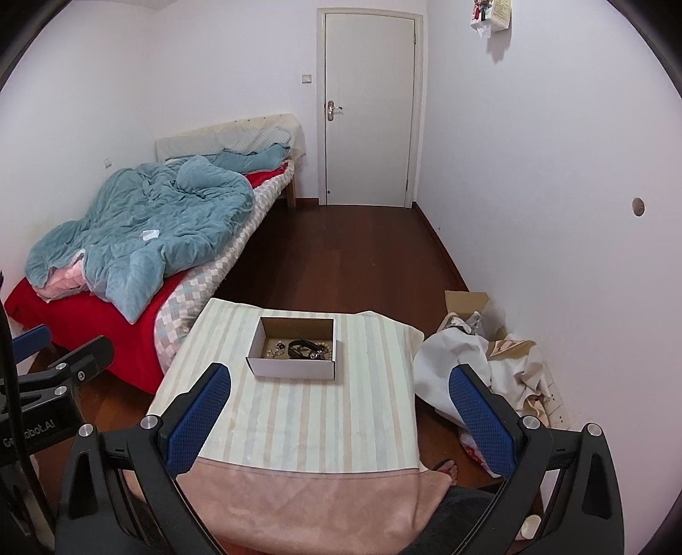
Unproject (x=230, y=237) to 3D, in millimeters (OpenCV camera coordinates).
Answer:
(-459, -221, 1027)

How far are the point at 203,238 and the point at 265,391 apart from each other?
0.62 m

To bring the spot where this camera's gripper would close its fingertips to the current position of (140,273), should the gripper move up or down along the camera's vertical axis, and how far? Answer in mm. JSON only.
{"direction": "up", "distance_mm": 85}

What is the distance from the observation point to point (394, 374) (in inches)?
21.96

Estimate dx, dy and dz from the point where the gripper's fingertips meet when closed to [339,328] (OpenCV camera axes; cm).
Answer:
(-0.2, 6.2, 54.2)

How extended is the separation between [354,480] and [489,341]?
2.954 feet

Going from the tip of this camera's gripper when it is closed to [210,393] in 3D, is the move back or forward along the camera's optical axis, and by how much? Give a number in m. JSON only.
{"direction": "back", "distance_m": 0.039}

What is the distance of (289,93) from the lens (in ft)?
6.14

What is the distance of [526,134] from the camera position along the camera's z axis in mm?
707

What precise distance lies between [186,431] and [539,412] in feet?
3.14

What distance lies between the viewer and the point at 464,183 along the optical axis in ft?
4.50

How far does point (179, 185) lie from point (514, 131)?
1871mm

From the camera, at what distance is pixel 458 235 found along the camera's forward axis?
1.53 metres

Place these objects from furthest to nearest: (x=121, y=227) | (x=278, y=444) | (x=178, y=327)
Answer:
(x=121, y=227) > (x=178, y=327) > (x=278, y=444)

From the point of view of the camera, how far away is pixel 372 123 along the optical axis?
204.8 centimetres

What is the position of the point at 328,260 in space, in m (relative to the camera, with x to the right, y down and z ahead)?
(-0.073, -0.198, 1.759)

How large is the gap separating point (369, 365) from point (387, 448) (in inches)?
7.97

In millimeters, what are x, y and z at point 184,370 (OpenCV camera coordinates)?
(-378, 197, 540)

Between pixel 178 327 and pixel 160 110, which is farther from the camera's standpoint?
pixel 160 110

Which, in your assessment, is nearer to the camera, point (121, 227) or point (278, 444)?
point (278, 444)

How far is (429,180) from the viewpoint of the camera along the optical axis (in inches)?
80.18

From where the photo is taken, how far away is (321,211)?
2.44 metres

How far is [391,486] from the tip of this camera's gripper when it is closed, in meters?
0.40

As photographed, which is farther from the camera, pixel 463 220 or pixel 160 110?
pixel 160 110

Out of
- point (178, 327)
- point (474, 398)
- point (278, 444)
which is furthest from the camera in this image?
point (178, 327)

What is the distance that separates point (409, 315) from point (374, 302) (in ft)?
0.67

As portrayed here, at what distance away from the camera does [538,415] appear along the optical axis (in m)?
0.60
